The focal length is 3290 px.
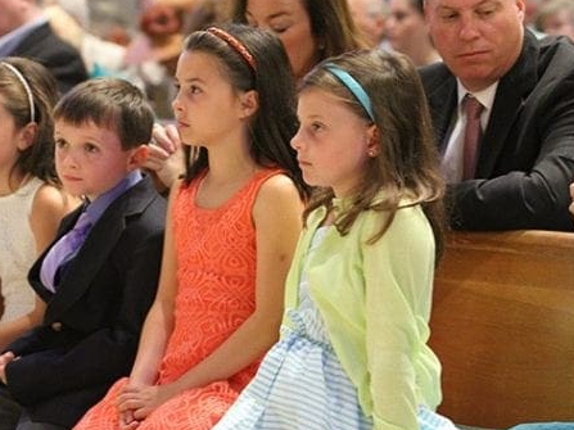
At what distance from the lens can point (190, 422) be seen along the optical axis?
748cm

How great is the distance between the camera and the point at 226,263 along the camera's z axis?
307 inches

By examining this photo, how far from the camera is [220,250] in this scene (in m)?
7.79

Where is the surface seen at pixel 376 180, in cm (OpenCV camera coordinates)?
(20, -8, 718)

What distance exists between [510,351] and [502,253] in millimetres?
229

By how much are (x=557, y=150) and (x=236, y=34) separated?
0.82m

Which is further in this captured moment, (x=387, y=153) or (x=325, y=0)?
(x=325, y=0)

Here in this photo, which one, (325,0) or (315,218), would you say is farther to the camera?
(325,0)

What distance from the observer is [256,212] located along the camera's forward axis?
7.74 m

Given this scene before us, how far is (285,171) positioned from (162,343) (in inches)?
21.6

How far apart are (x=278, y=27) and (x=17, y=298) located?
44.1 inches

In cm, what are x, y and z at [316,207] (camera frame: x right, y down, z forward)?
(7, -2, 742)

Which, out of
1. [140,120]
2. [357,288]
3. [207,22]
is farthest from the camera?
[207,22]

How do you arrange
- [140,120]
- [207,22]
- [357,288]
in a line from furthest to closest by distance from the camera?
1. [207,22]
2. [140,120]
3. [357,288]

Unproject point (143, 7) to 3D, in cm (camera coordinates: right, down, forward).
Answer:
(-79, -114, 1804)

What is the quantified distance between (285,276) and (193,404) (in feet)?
1.21

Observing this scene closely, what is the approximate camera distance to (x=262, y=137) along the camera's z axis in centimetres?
788

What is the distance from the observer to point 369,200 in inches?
280

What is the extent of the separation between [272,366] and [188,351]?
0.60 metres

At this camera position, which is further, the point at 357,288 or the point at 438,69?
the point at 438,69

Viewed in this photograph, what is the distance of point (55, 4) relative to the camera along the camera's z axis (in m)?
17.0

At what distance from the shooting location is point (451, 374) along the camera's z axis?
7943 millimetres

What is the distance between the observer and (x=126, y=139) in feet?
27.5
